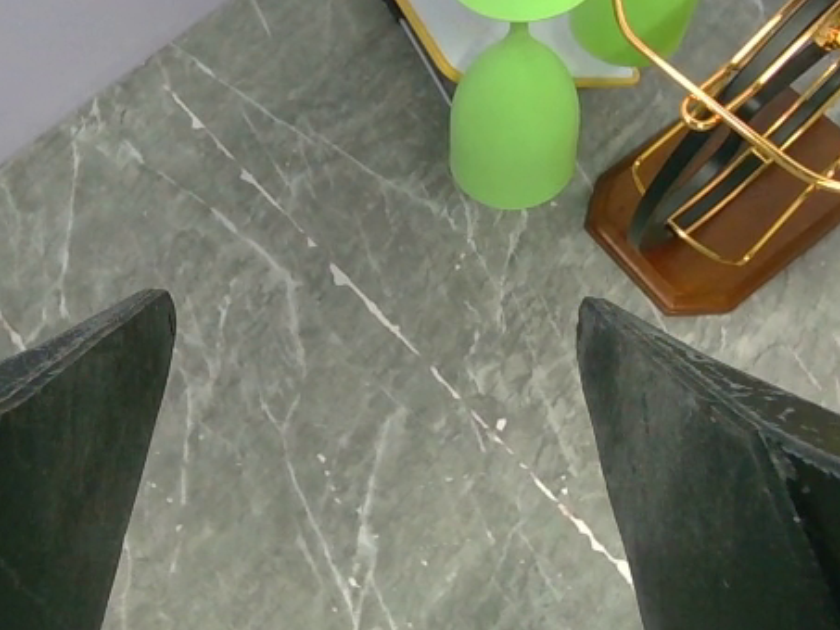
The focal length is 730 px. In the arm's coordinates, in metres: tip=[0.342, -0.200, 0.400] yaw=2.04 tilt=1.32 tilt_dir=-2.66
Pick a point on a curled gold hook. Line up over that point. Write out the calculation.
Curled gold hook: pixel (796, 169)
Spot straight below the gripper: (433, 490)
Gap right in the picture ≈ 0.155 m
Gap up in the picture ≈ 0.098 m
Picture right, in the arm's axes = (cos(yaw), sin(yaw)) = (cos(2.04), sin(2.04)) = (-0.452, 0.892)
Picture up, in the arm's axes = (-sin(yaw), cos(yaw)) = (-0.892, -0.452)
Move = gap right × picture right + gap up × picture up = 0.155 × (-0.452, 0.892) + 0.098 × (-0.892, -0.452) = (-0.157, 0.094) m
Goal = tip + move = (0.342, -0.200) + (-0.157, 0.094) = (0.185, -0.106) m
Length of the move = √((-0.157)² + 0.094²) = 0.183 m
Lined up to begin with (within 0.02 m)? 0.183 ≥ 0.02, so no
